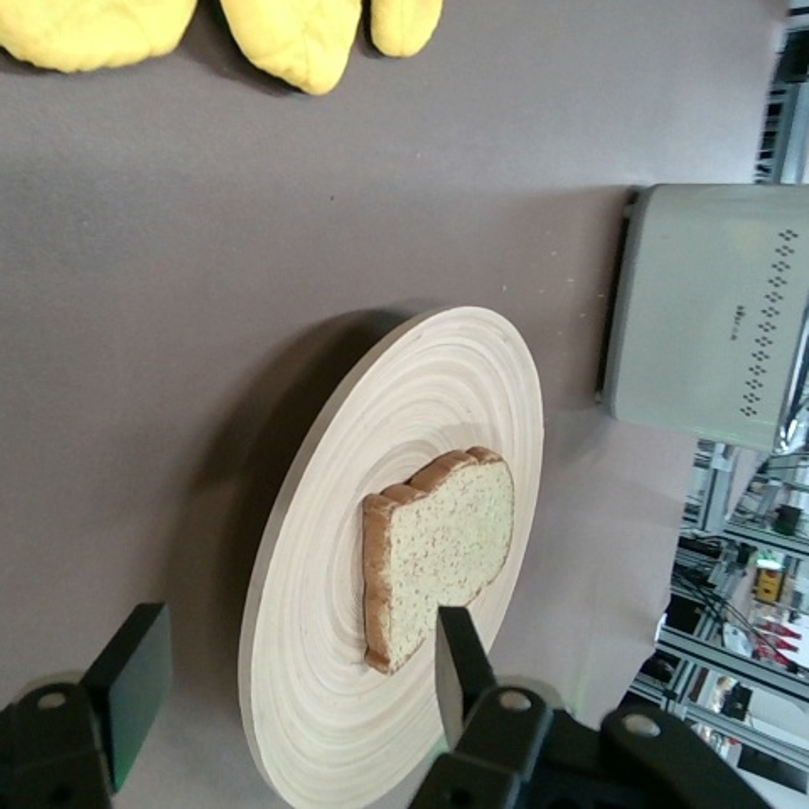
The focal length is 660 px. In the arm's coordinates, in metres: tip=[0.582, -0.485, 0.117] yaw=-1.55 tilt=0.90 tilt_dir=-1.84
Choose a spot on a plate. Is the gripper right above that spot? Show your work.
Plate: at (339, 728)
Going straight down, the gripper lands at: (58, 521)
Gap right in the picture ≈ 0.125 m
Gap up in the picture ≈ -0.176 m
Picture right, in the arm's axes = (cos(yaw), sin(yaw)) = (cos(-1.55), sin(-1.55)) = (0.021, -1.000)
Picture up, in the arm's axes = (-sin(yaw), cos(yaw)) = (1.000, 0.021)
Move = gap right * picture right + gap up * picture up = 0.125 * (0.021, -1.000) + (-0.176) * (1.000, 0.021) = (-0.173, -0.129) m
Target = tip + move = (0.582, -0.485) + (-0.173, -0.129) = (0.409, -0.614) m
Length of the move = sqrt((-0.173)^2 + (-0.129)^2) = 0.216 m
Lined up (within 0.02 m)? 0.216 >= 0.02, so no
